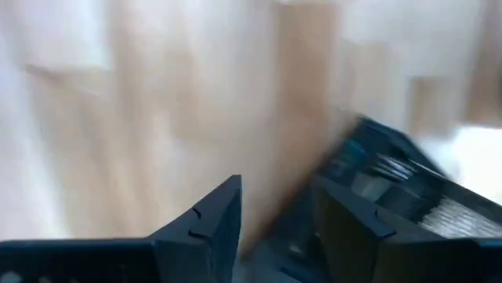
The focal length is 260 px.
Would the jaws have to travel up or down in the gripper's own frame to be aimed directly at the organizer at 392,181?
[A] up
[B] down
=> [B]
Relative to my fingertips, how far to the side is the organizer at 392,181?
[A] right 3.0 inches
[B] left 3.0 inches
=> [A]
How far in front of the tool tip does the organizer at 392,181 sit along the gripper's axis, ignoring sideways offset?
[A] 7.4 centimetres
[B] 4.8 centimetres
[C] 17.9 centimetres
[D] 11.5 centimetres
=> [B]
